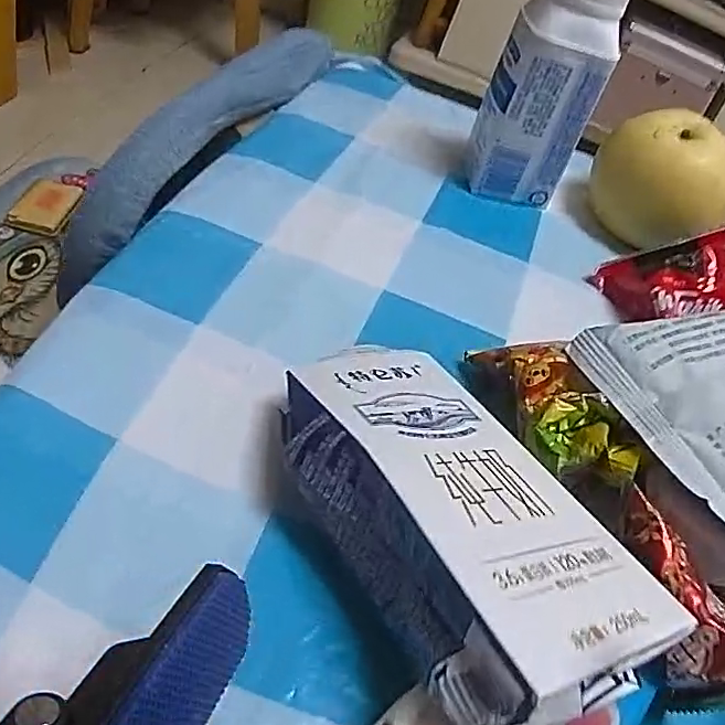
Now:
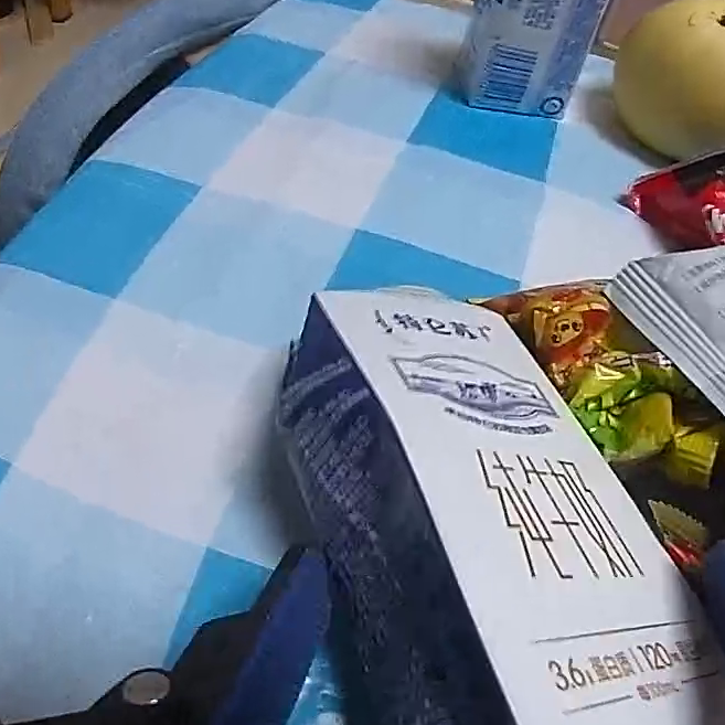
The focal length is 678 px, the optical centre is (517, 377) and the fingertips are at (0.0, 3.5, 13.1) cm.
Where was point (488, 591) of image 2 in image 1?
[445, 538]
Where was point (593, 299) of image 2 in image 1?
[557, 354]
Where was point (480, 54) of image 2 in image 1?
[483, 152]
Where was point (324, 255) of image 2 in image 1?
[360, 307]
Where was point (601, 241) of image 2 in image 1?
[571, 311]
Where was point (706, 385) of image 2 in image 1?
[632, 418]
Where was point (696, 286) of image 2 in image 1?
[632, 348]
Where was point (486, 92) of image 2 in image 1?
[486, 183]
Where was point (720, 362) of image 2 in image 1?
[643, 402]
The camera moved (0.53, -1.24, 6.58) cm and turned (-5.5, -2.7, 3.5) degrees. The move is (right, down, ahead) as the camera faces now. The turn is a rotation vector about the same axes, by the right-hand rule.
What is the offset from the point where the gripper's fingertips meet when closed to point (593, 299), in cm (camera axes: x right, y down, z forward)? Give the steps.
Same point in image 1: (557, 354)
Lens distortion: small
Without the rotation = (557, 354) rotated by (5.5, 2.7, -3.5) degrees = (586, 285)
Disparity in y = 285 − 299 = -14 px
Pixels from centre = 285 − 377 = -92 px
Depth = (focal length × move down − pixels from centre × move ahead) ÷ disparity = (678 × (-1.24) − (-92) × 6.58) ÷ (-14) = (-840.72 − (-605.36)) ÷ (-14) = -235.36 ÷ (-14) = 16.8 cm
Right of the camera = (x − centre x) × depth ÷ focal length = (593 − 517) × 16.8 ÷ 678 = 1.9 cm
Down from the camera = (y − centre y) × depth ÷ focal length = (299 − 377) × 16.8 ÷ 678 = -1.9 cm
Offset = (right, down, depth) − fingertips = (1.9, -1.9, 16.8) − (0.0, 3.5, 13.1) = (1.9, -5.4, 3.7) cm
Would the fingertips close on that exact spot? no
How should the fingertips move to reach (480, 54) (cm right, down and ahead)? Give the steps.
Same point in image 1: (483, 152)
Lens distortion: too large to triangulate
Estimated depth ≈ 26.3 cm
Right of the camera ≈ -1.6 cm
Down from the camera ≈ -13.6 cm
Offset = (right, down, depth) − fingertips = (-1.6, -13.6, 26.3) − (0.0, 3.5, 13.1) = (-1.6, -17.1, 13.2) cm
Would the fingertips close on that exact spot? no
